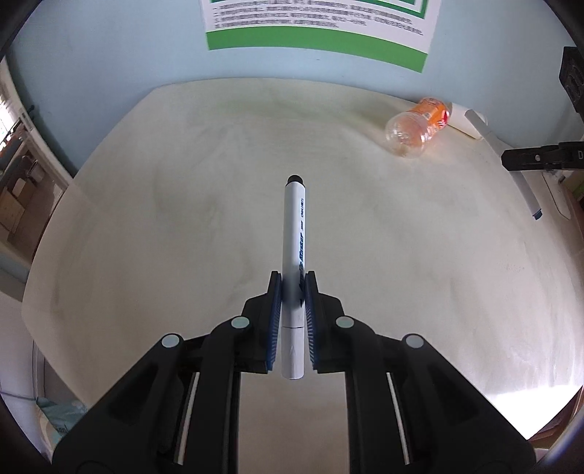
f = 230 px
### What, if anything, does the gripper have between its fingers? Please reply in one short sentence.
The gripper is holding a white marker with a black tip.

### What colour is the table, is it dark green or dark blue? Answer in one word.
Beige

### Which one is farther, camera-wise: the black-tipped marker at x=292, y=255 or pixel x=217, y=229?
pixel x=217, y=229

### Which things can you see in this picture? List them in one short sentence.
I can see a black gripper, markers, a clear bottle with an orange label, a table, and a white and green sign.

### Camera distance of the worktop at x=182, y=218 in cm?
24.0 centimetres

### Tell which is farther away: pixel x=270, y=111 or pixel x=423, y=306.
pixel x=270, y=111

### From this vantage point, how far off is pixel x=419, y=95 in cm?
38.4 centimetres

